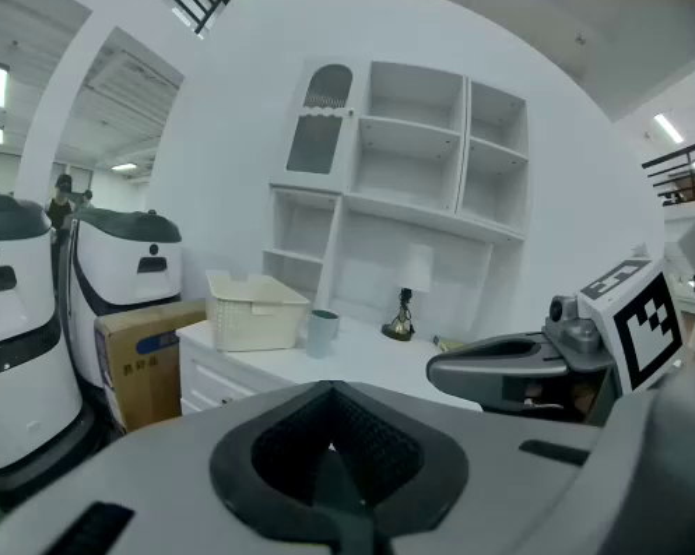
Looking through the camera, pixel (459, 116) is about 681 millimetres away.
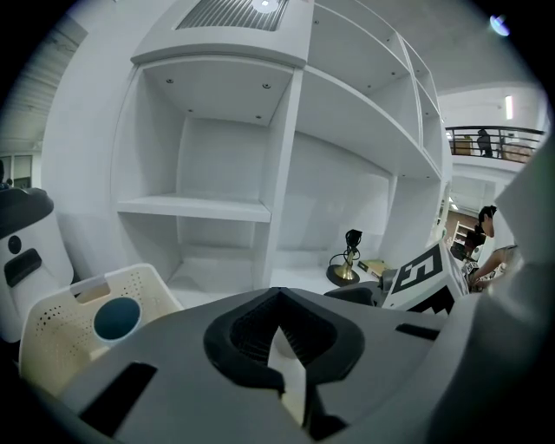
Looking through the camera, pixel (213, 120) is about 305 millimetres away.
